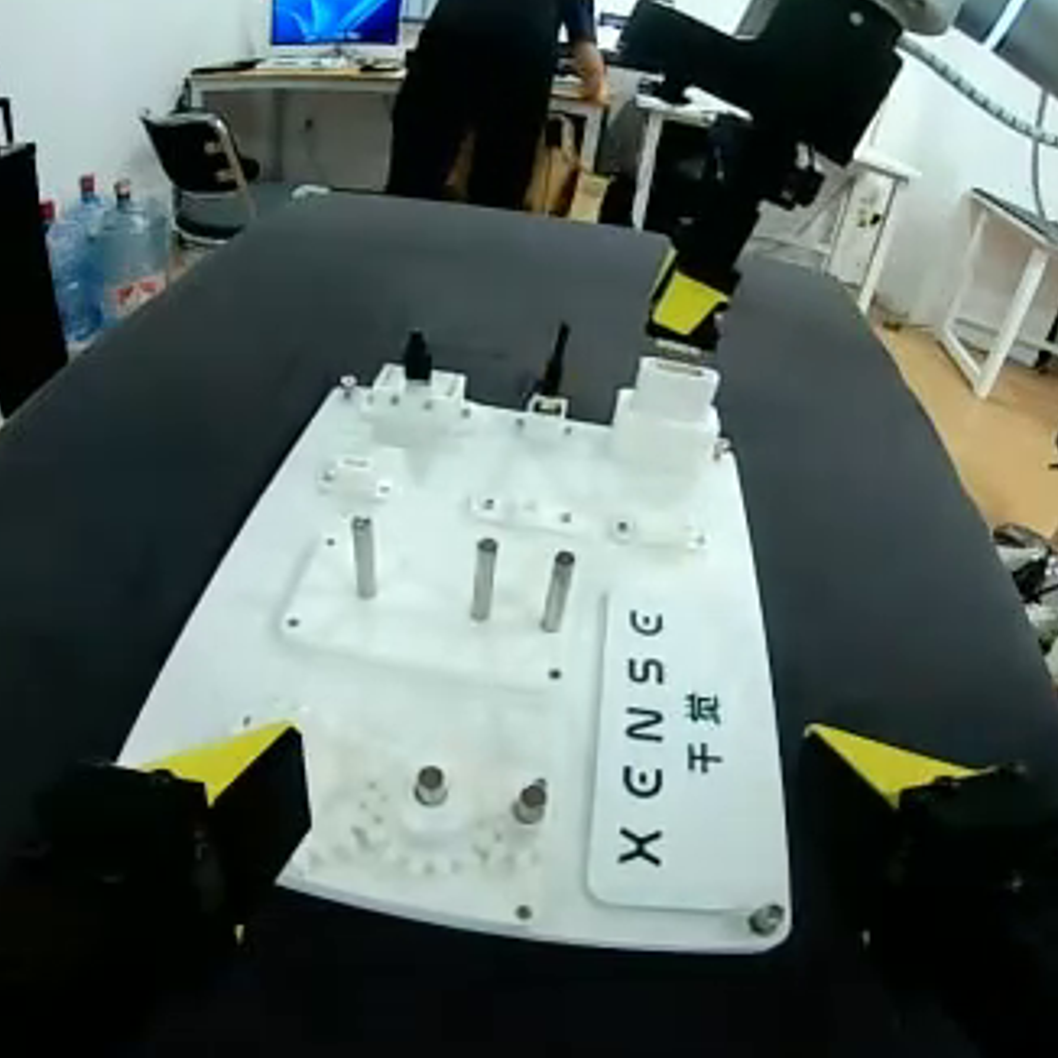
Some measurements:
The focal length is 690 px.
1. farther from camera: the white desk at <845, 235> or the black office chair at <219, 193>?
the white desk
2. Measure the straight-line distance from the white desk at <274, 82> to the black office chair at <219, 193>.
149.6 cm
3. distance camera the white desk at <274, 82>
212.7 cm
